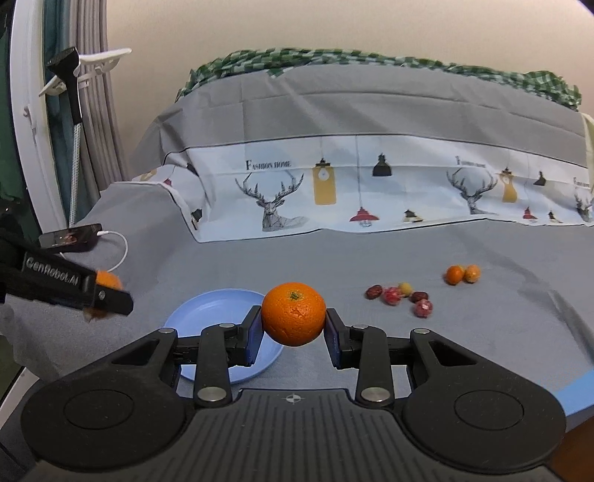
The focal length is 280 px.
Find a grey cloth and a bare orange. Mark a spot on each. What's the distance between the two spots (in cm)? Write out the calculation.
Grey cloth: pixel (526, 315), depth ≈ 37.6 cm
Bare orange: pixel (293, 310), depth ≈ 12.8 cm
Difference in the image plane ≈ 44.8 cm
Depth difference = 37.6 − 12.8 = 24.8 cm
Straight-line distance = √(difference in the image plane² + depth difference²) = √(44.8² + 24.8²) = 51.2 cm
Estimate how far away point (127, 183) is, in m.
0.616
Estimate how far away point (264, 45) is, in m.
0.767
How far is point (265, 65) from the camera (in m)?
0.721
